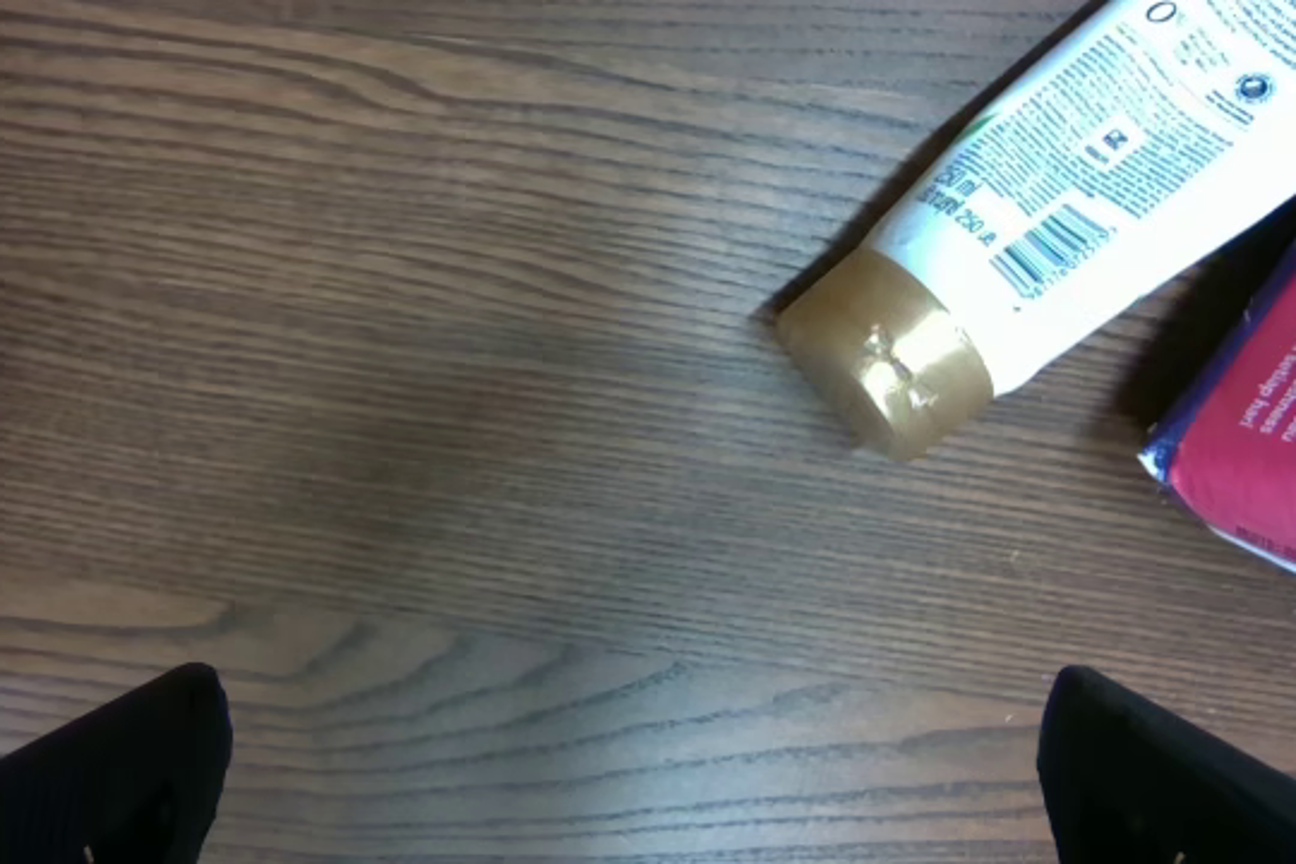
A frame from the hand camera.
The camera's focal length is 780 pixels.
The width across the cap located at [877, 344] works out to 0.045 meters.
